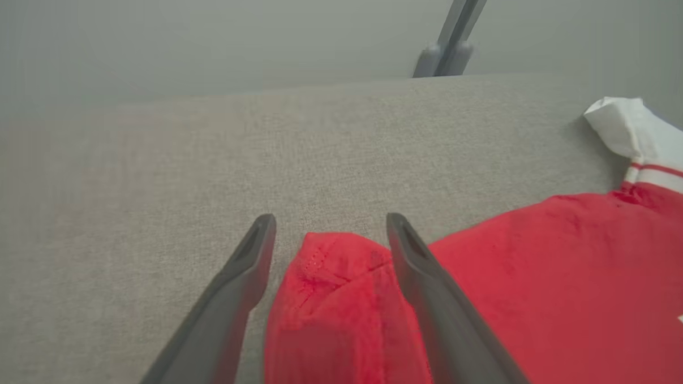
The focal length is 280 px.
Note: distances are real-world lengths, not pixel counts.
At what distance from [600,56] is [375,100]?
79.6 centimetres

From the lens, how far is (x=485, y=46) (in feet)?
1.887

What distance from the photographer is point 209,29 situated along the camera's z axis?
403 millimetres

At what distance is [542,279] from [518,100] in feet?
0.621

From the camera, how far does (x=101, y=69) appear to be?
396 mm

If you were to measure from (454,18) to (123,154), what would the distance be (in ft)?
1.850

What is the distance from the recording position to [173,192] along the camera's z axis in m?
0.171

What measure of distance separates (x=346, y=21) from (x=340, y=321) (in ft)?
1.561

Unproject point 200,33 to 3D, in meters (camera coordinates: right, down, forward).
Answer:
(-0.209, -0.235, 0.404)

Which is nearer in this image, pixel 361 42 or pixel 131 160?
pixel 131 160

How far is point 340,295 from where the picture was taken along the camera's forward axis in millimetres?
125

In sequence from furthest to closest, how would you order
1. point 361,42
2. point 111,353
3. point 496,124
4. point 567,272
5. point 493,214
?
1. point 361,42
2. point 496,124
3. point 493,214
4. point 567,272
5. point 111,353

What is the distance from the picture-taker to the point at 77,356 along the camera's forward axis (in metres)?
0.114

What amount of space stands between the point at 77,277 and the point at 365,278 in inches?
5.89

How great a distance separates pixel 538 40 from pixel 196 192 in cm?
74.0

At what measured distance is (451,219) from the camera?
173mm

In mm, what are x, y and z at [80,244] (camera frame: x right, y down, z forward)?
(-146, 29, 145)

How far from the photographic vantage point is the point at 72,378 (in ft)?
0.357

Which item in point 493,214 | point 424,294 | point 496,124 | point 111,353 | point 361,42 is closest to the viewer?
point 424,294

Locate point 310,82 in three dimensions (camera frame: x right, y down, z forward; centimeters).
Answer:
(-5.7, -20.6, 52.2)

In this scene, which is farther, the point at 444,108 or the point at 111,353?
the point at 444,108

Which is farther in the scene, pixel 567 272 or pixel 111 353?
pixel 567 272

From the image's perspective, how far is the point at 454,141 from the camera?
0.713 ft
